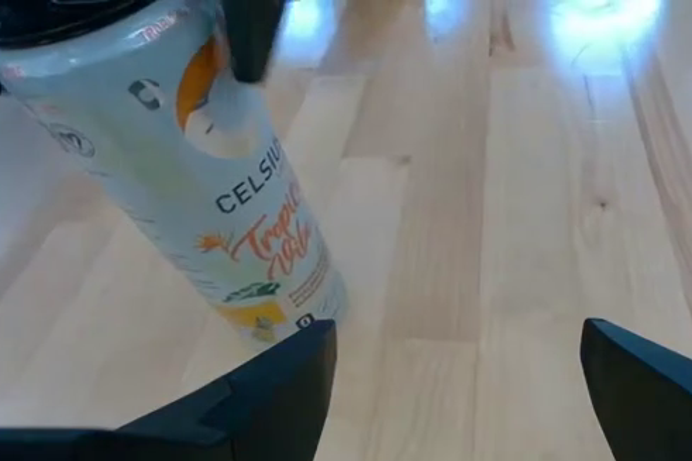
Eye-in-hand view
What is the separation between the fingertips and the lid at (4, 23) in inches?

5 inches

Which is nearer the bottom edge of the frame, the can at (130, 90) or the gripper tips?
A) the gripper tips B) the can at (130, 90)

A) the gripper tips

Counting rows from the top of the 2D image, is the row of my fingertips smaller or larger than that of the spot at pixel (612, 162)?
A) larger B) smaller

A) larger

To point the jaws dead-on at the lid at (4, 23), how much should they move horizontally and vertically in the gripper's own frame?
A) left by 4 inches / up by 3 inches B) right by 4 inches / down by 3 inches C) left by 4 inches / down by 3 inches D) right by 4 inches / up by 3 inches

A) left by 4 inches / up by 3 inches

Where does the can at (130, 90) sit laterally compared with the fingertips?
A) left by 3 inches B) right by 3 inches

A) left by 3 inches

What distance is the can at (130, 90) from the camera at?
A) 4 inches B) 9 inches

A) 4 inches

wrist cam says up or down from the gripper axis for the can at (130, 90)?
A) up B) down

A) up

